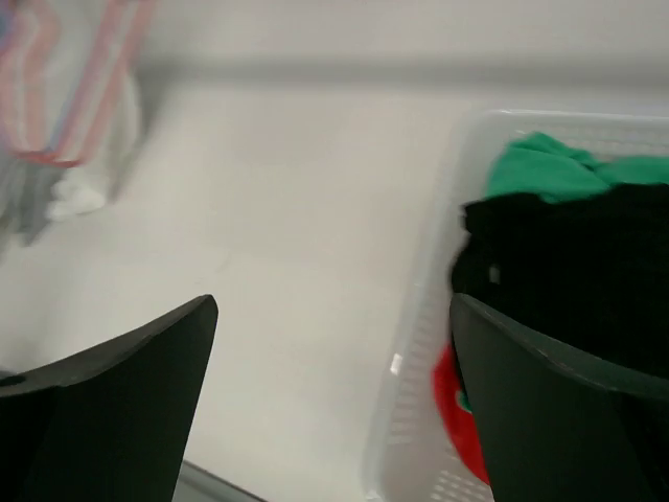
* **the white basket at (412, 462) z-depth:** 38.4cm
* **the black garment at (577, 269) z-depth:** 27.1cm
* **the green garment at (537, 164) z-depth:** 31.8cm
* **the green garment at (537, 164) left-right relation to gripper:** Right
* **the white basket at (412, 462) sideways distance from gripper:** 7.4cm right
* **the black garment at (577, 269) left-right relation to gripper:** Right
